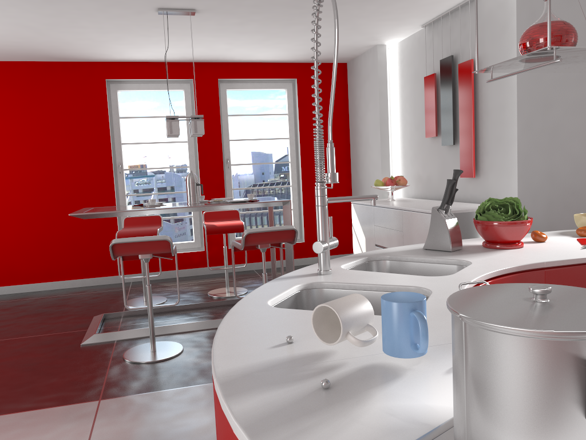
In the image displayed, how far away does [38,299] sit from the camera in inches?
214

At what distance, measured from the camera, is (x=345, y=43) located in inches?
219

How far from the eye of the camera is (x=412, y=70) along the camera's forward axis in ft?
17.7

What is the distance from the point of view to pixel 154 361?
3.42m

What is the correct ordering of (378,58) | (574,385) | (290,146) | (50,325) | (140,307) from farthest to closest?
(290,146), (378,58), (50,325), (140,307), (574,385)

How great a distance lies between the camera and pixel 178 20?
446 centimetres

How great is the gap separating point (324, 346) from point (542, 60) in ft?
5.38

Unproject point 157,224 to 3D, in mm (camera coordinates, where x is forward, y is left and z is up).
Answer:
(5200, 1393, -50)

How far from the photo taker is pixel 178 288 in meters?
3.76

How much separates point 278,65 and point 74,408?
4.78 meters

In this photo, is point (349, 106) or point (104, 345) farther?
point (349, 106)

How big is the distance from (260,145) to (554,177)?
12.9 feet

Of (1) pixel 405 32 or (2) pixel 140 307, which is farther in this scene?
(1) pixel 405 32

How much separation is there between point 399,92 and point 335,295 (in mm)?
4579

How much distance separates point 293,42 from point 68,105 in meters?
2.67

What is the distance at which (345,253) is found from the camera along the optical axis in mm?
6820

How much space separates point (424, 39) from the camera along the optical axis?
5106mm

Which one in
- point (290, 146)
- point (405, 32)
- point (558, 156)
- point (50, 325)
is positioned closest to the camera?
point (558, 156)

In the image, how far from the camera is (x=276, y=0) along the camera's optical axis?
4.06 meters

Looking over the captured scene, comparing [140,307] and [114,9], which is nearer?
[140,307]

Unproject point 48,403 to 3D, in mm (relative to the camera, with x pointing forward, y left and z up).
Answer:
(2870, 1380, -1034)

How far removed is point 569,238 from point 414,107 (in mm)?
3411

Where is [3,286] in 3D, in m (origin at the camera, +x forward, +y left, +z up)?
(5.79, 3.31, -0.75)
